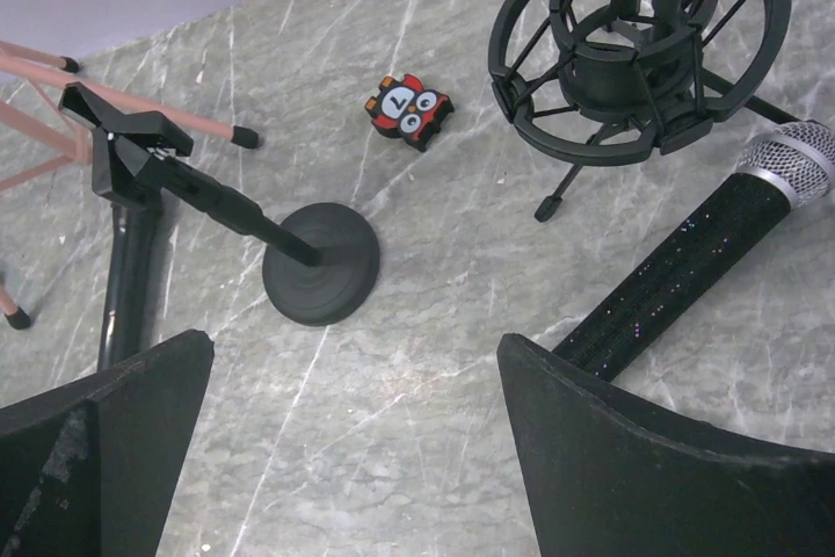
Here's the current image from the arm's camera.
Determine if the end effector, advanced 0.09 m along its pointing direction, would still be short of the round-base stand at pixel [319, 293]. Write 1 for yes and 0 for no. 1
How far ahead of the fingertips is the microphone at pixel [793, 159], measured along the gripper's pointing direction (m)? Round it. 0.16 m
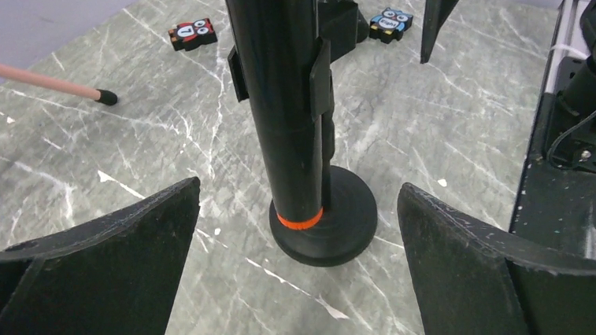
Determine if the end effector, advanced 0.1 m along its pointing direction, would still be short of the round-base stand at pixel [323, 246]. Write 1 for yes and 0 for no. 0
